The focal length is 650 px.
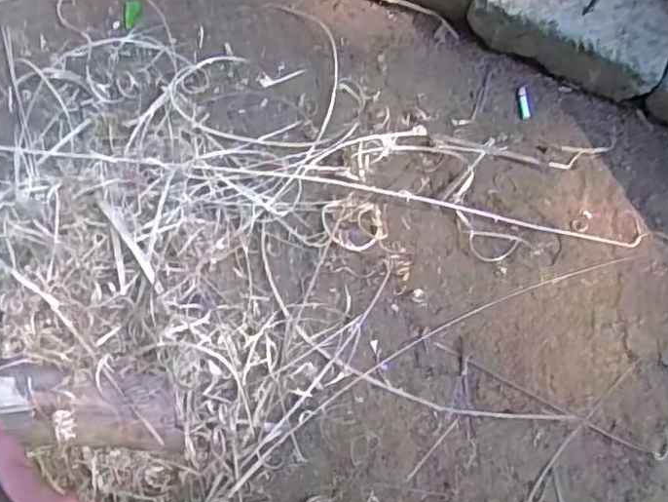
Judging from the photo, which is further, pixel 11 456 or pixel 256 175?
pixel 256 175

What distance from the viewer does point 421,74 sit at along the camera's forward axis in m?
0.726

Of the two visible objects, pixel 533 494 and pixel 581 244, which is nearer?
pixel 533 494

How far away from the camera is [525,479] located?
1.910ft

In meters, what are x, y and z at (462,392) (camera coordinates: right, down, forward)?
(0.121, 0.134, 0.605)

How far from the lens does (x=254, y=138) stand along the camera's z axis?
67.4cm

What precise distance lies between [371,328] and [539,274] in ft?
0.586

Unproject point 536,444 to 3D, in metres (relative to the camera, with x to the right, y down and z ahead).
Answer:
(0.187, 0.179, 0.592)

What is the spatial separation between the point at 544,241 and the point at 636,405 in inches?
7.07

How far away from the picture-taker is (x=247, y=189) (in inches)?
25.55

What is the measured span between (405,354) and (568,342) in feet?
0.530

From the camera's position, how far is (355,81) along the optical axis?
714mm

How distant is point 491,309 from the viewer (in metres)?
0.632

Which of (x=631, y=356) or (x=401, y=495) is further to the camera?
(x=631, y=356)

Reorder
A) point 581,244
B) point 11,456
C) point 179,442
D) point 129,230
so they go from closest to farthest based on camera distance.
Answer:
point 11,456 → point 179,442 → point 129,230 → point 581,244

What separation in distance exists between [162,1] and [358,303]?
1.352 feet

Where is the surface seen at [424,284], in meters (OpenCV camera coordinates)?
(0.089, 0.033, 0.636)

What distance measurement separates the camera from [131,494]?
21.44 inches

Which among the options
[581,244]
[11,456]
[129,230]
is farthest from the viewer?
[581,244]

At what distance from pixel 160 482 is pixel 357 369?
7.93 inches

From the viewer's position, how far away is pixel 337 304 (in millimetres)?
614

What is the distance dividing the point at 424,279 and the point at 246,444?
0.231 meters

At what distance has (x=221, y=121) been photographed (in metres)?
0.693
